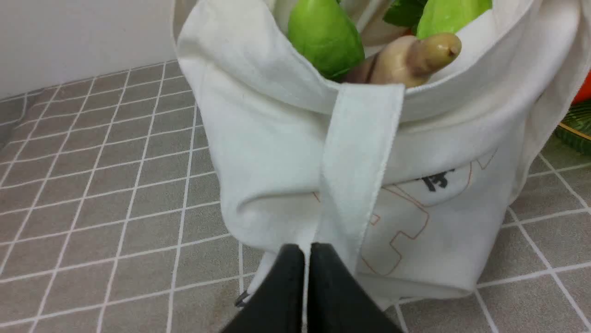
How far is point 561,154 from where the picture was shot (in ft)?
1.114

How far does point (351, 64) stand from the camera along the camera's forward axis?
0.793ft

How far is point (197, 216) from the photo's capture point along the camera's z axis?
34.1 cm

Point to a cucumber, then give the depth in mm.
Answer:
[325,36], 226 mm

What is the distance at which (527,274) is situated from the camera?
0.265m

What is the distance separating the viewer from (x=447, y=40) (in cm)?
17.0

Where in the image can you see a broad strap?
(358, 152)

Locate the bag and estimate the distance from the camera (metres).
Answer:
[276,152], 0.191 metres

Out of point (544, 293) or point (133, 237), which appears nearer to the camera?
point (544, 293)

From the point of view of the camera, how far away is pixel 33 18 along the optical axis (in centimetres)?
50.6

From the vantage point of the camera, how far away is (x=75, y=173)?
40.6cm

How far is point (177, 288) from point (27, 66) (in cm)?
42.7

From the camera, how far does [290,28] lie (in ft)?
0.762

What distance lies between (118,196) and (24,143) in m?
0.173

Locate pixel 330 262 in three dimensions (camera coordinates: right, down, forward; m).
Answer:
(0.008, 0.022, 0.101)

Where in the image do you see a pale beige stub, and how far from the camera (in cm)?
[410,58], 18.3 cm

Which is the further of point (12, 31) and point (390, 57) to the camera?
point (12, 31)

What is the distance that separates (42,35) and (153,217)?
335mm

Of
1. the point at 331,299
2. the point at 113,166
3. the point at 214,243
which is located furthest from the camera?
the point at 113,166

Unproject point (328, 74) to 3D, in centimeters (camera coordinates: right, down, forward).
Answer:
(1.8, -5.6, 24.0)

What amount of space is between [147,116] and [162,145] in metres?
0.065
